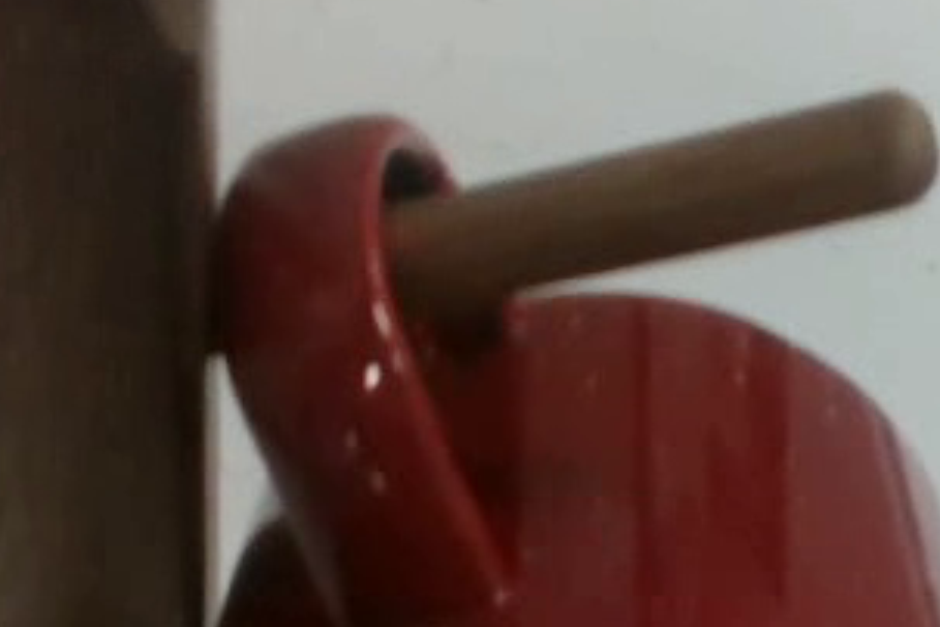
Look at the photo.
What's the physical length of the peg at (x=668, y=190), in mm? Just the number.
46

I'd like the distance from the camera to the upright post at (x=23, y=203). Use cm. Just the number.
13.3

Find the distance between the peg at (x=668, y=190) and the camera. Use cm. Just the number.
15.1

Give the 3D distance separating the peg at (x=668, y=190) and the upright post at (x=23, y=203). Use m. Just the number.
0.049

